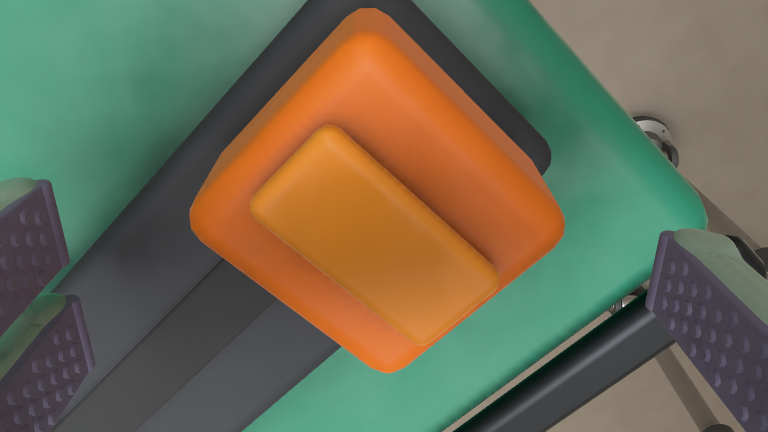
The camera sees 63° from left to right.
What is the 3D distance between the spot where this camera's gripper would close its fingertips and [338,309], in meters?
0.013

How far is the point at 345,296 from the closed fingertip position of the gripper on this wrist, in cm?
1.3

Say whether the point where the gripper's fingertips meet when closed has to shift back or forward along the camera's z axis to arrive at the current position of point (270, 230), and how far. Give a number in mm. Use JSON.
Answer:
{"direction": "back", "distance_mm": 24}

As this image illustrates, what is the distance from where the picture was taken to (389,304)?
0.376 feet

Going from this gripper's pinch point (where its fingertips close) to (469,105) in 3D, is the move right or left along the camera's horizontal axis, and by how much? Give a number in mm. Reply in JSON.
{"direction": "right", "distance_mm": 20}

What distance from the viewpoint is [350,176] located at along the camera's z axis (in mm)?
103

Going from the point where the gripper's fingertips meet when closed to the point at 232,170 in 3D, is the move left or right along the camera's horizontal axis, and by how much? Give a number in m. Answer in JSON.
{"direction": "left", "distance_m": 0.023}

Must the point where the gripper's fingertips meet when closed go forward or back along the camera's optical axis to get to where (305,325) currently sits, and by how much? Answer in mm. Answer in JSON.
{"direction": "forward", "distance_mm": 41}

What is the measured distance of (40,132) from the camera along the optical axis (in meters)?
0.167

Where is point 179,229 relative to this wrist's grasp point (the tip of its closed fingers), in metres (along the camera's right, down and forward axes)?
(-0.048, -0.008, 0.026)

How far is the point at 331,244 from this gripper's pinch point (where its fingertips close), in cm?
2.5

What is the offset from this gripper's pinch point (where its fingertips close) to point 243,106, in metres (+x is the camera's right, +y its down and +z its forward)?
(-0.029, -0.037, 0.013)

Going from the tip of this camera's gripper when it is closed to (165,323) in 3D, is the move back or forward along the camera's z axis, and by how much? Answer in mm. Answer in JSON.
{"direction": "forward", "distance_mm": 37}

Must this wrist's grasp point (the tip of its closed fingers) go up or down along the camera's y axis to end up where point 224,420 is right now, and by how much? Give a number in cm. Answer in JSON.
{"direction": "down", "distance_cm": 4.9}

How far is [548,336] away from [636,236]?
42 millimetres

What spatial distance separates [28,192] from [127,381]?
0.082 metres

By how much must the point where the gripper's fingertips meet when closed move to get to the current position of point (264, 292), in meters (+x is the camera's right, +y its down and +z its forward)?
(-0.028, 0.008, 0.033)

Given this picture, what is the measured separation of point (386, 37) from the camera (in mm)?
104

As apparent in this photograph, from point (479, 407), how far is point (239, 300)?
1.113 meters

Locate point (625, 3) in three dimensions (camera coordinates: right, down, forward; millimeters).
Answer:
(333, -293, 868)
